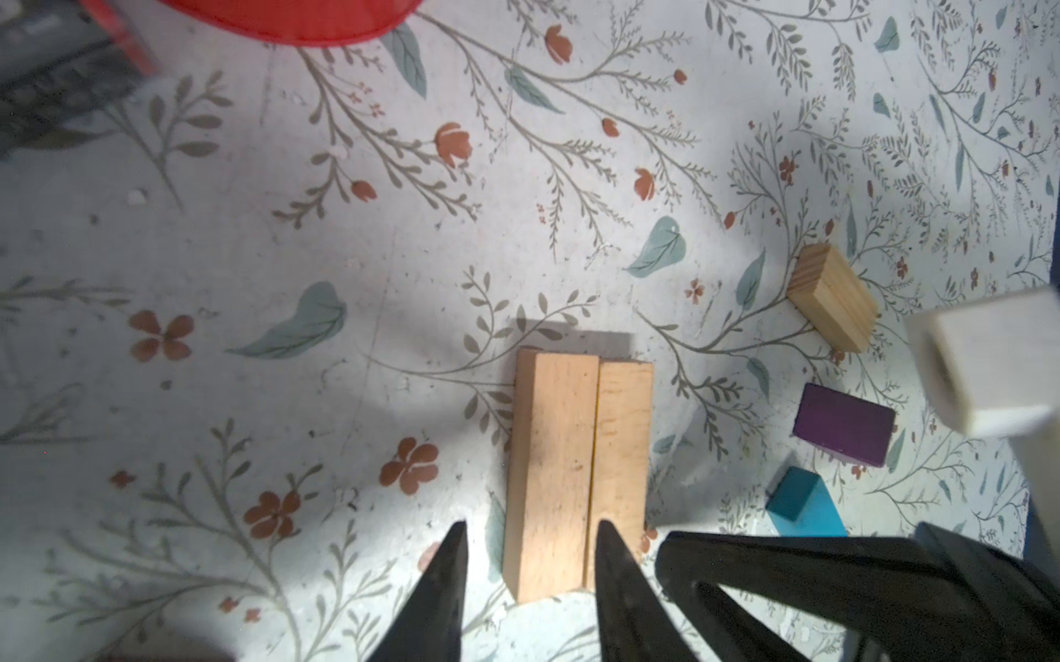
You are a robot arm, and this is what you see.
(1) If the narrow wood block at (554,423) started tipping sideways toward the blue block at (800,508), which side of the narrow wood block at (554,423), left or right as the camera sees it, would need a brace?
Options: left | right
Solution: right
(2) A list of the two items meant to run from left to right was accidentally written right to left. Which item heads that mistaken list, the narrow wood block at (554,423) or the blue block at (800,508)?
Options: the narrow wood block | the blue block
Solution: the blue block
